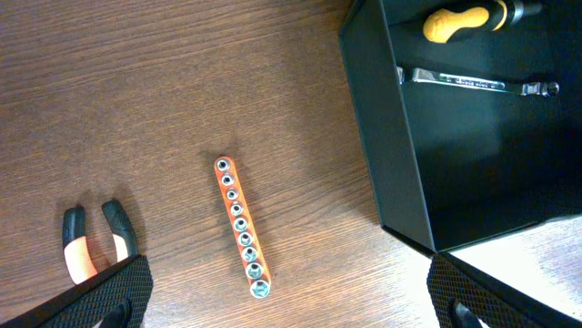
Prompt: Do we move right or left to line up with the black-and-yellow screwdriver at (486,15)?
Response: Right.

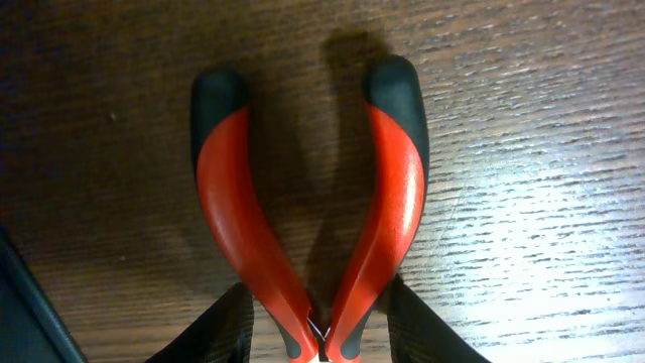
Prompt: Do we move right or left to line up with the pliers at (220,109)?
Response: Left.

